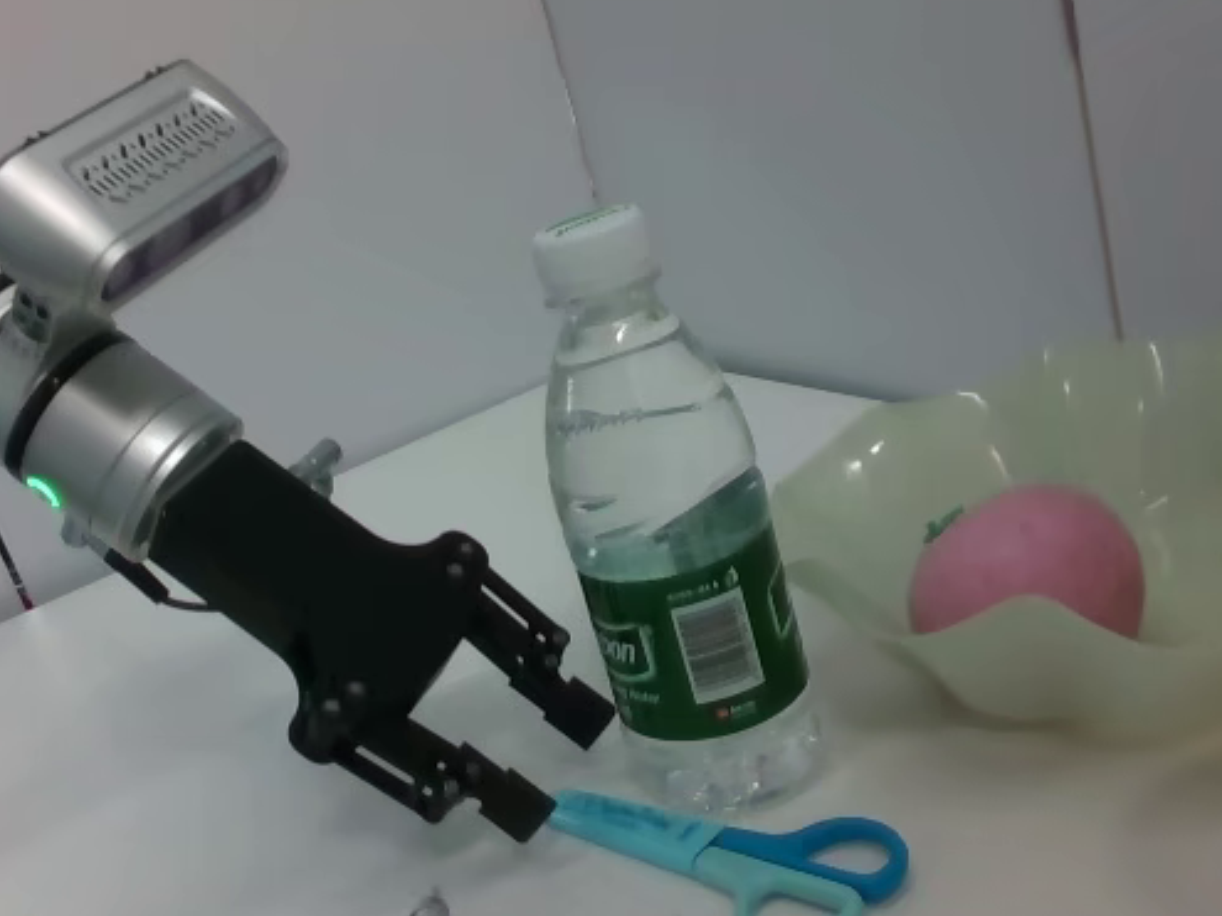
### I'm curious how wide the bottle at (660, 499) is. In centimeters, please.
Approx. 5.7 cm.

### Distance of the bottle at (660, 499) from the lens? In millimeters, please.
Approx. 401 mm.

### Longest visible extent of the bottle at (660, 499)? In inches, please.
Approx. 7.0 in.

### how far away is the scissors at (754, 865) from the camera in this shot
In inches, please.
Approx. 16.2 in.

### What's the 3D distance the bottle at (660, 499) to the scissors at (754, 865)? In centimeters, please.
Approx. 10.5 cm.

